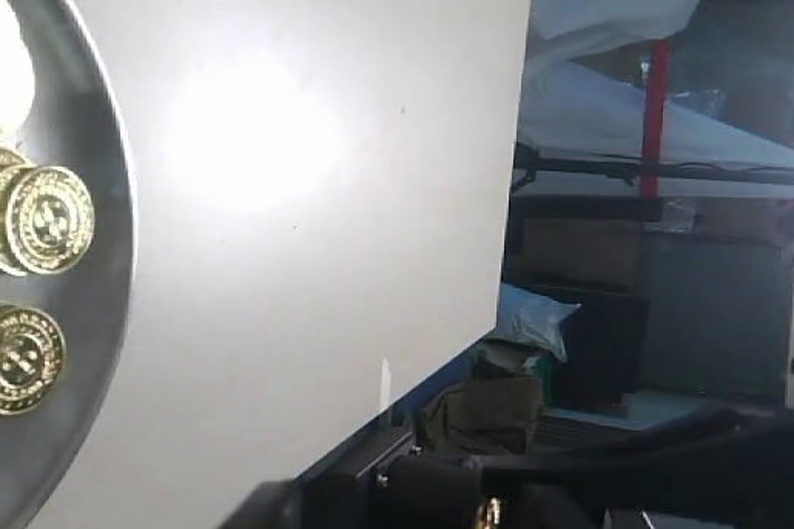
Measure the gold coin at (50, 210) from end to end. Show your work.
Physical size ≈ 3.2 cm
Opposite edges: (50, 167), (50, 273)
Apparent size = 273 - 167 = 106 px
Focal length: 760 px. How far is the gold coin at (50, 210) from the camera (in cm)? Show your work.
Distance from the camera = focal length · physical size / apparent size = 760 · 3.2 / 106 = 22.9 cm
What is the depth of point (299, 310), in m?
0.416
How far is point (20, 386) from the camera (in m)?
0.234
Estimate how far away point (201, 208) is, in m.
0.319
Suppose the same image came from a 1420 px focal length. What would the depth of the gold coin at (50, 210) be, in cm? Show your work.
Distance from the camera = focal length · physical size / apparent size = 1420 · 3.2 / 106 = 42.9 cm
